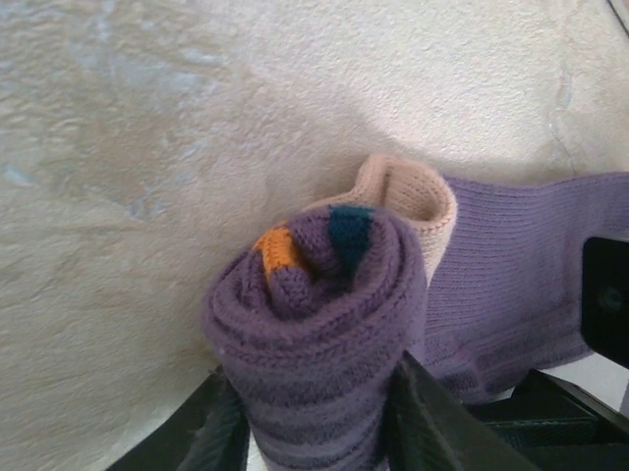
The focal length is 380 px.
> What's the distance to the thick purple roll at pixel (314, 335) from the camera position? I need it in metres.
Relative to the camera, the thick purple roll at pixel (314, 335) sits at a depth of 0.068 m.
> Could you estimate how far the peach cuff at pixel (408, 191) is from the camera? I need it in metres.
Along the camera's viewing axis, the peach cuff at pixel (408, 191) is 0.099 m out.
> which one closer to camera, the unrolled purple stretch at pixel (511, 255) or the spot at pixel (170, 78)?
The unrolled purple stretch at pixel (511, 255) and the spot at pixel (170, 78) differ in depth, and the closer of them is the spot at pixel (170, 78).
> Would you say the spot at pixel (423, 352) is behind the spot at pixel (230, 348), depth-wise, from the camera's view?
Yes.
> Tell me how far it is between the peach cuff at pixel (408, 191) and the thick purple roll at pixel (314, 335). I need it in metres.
From the peach cuff at pixel (408, 191) to the thick purple roll at pixel (314, 335) it is 0.049 m.
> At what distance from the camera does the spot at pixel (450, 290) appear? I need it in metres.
From the lens, the spot at pixel (450, 290) is about 0.120 m away.
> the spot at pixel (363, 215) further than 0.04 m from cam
Yes.
